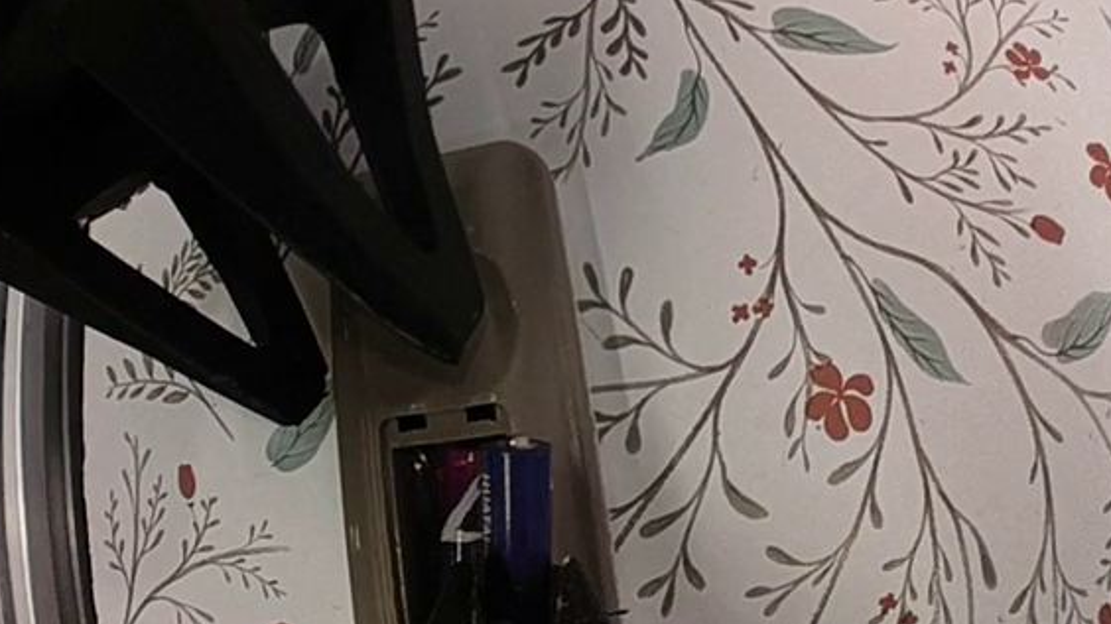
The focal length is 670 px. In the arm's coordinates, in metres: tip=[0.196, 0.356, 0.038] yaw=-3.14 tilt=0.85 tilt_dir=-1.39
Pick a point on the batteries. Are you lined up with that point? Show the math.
Batteries: at (452, 475)
Where the gripper would land if lowered straight down: (517, 585)
Gap right in the picture: about -0.013 m
Gap up in the picture: about 0.018 m
Picture right, in the arm's axes = (cos(yaw), sin(yaw)) = (cos(-3.14), sin(-3.14)) = (-1.000, -0.002)
Picture up, in the arm's axes = (-sin(yaw), cos(yaw)) = (0.002, -1.000)
Move = gap right * picture right + gap up * picture up = -0.013 * (-1.000, -0.002) + 0.018 * (0.002, -1.000) = (0.013, -0.018) m
New position = tip + move = (0.196, 0.356) + (0.013, -0.018) = (0.209, 0.338) m
Length of the move = sqrt(0.013^2 + (-0.018)^2) = 0.022 m
Lined up (within 0.02 m)? 0.022 >= 0.02, so no
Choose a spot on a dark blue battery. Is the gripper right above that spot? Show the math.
Dark blue battery: at (521, 497)
Where the gripper would land if lowered straight down: (517, 585)
Gap right in the picture: about 0.003 m
Gap up in the picture: about 0.014 m
Picture right, in the arm's axes = (cos(yaw), sin(yaw)) = (cos(-3.14), sin(-3.14)) = (-1.000, -0.002)
Picture up, in the arm's axes = (-sin(yaw), cos(yaw)) = (0.002, -1.000)
Move = gap right * picture right + gap up * picture up = 0.003 * (-1.000, -0.002) + 0.014 * (0.002, -1.000) = (-0.003, -0.014) m
New position = tip + move = (0.196, 0.356) + (-0.003, -0.014) = (0.193, 0.342) m
Length of the move = sqrt((-0.003)^2 + (-0.014)^2) = 0.014 m
Lined up (within 0.02 m)? 0.014 < 0.02, so yes
